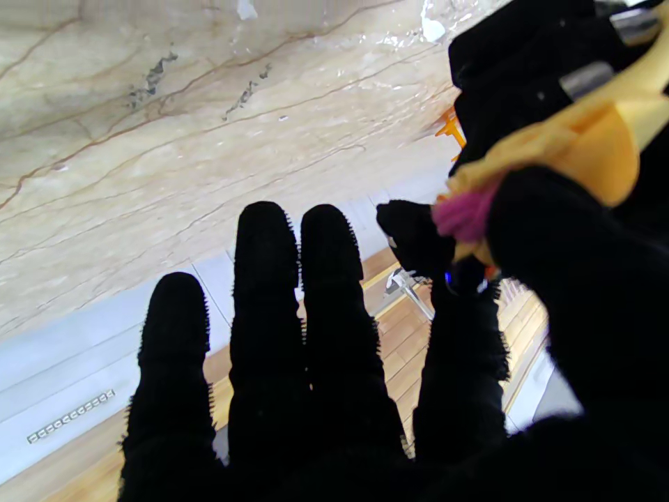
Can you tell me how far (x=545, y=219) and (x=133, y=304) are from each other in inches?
18.69

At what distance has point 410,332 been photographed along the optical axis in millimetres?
608

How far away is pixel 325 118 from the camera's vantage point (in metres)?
0.283

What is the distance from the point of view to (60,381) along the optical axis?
0.393m

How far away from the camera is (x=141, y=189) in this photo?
0.777 feet

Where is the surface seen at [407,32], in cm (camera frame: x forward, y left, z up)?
(22.8, -4.4, 13.2)

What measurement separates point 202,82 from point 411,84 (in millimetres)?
192

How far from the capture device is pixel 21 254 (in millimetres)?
232

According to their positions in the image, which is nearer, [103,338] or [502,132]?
[502,132]

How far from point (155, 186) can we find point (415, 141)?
0.355 m

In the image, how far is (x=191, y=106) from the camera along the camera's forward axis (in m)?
0.186

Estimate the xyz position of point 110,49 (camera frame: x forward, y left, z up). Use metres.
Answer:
(0.133, 0.078, 0.070)

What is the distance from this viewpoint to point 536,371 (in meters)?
0.717

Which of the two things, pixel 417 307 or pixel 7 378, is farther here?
pixel 417 307

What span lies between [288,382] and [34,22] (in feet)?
0.419

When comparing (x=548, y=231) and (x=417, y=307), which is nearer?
(x=548, y=231)

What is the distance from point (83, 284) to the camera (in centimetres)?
34.1

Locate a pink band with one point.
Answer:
[463,213]
